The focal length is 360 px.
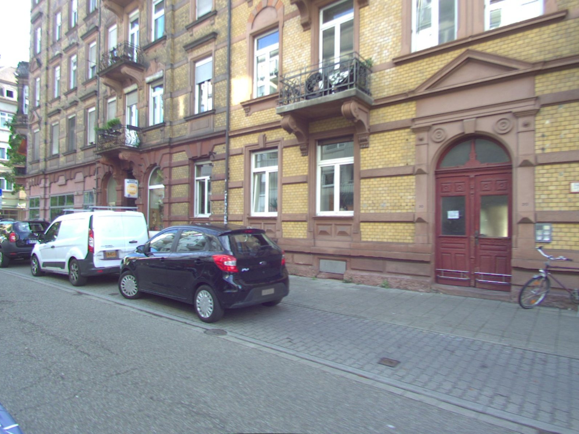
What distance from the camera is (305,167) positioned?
33.6 ft

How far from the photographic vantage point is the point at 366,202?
361 inches

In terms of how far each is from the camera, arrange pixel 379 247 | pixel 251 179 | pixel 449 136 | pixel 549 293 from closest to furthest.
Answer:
pixel 549 293, pixel 449 136, pixel 379 247, pixel 251 179

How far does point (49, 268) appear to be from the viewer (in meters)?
9.43

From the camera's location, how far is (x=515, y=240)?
7511 millimetres

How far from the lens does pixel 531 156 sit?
7074mm

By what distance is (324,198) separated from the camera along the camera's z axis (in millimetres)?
10607

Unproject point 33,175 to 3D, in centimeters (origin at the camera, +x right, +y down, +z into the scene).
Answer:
(-1691, -267, 2282)

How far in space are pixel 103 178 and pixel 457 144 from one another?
1563 cm

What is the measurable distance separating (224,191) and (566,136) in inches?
355

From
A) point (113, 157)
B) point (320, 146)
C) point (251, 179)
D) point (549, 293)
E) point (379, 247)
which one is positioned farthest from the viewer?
point (113, 157)

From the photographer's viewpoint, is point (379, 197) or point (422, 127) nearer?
point (422, 127)

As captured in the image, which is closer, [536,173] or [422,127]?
[536,173]

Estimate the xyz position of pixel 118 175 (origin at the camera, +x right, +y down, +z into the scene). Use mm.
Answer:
(-7806, -1861, 16048)

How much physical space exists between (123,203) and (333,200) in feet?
34.1

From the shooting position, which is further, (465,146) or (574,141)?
(465,146)

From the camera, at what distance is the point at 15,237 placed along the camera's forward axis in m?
11.9

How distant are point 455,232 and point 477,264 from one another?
149 cm

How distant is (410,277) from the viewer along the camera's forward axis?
838 centimetres

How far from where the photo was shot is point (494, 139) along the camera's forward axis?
7.73 m

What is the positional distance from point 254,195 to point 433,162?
556cm

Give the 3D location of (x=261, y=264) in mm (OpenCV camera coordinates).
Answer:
(-456, 750, 5809)

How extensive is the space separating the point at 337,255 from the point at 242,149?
468cm
